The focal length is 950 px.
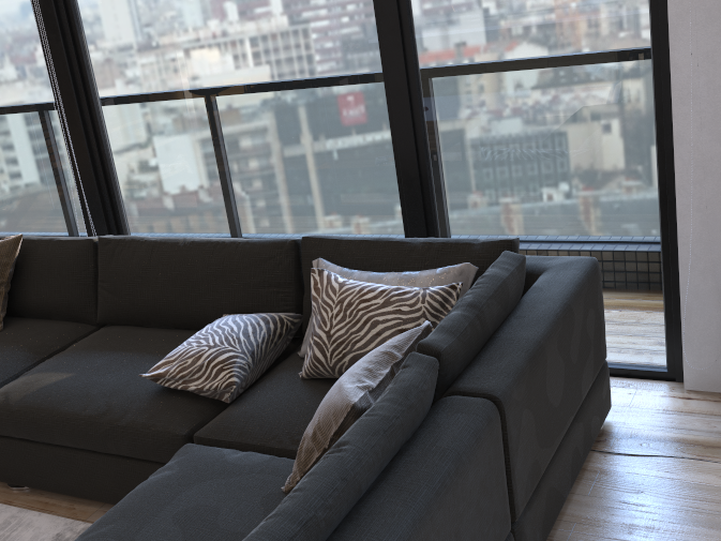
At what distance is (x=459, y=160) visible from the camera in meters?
3.54

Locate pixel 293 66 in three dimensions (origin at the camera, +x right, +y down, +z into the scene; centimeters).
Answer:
(-27, -80, 371)

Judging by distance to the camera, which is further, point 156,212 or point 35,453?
point 156,212

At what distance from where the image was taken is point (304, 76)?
146 inches

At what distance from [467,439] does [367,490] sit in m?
0.28

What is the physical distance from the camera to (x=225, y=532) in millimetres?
2248

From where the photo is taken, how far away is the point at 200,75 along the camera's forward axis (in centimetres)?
392

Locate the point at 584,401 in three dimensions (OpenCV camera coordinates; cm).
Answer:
(68, 40, 297)

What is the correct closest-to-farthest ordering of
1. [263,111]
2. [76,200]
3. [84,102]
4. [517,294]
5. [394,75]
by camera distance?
[517,294] < [394,75] < [263,111] < [84,102] < [76,200]

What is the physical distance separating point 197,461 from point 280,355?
758 millimetres

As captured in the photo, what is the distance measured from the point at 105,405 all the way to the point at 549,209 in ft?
5.55

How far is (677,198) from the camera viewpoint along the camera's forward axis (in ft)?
10.4

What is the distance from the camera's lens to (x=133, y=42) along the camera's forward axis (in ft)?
13.2

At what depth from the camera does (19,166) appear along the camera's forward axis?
4585mm

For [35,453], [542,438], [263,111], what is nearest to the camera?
[542,438]

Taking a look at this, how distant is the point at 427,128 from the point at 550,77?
494mm

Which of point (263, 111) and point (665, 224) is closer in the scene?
point (665, 224)

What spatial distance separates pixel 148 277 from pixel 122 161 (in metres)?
0.87

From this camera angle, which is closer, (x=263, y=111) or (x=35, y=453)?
(x=35, y=453)

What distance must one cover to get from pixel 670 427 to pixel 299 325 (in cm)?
127

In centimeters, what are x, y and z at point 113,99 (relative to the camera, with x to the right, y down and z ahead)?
(-110, -77, 417)

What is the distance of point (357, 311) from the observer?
2.86m

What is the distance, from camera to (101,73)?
4.15m
